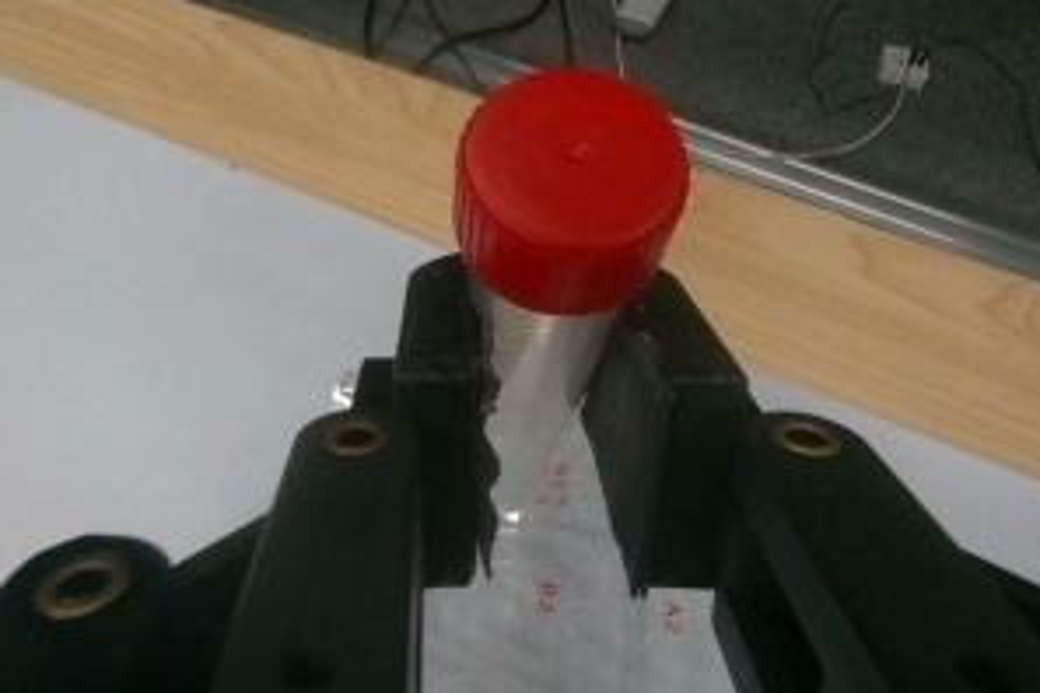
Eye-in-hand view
Need depth of the red cap near (572, 162) from the camera. A rough figure will do. Tell me briefly.
6 cm, roughly.
Is the red cap near (572, 162) small enough across to fit a 3 cm opening? Yes or no?
yes
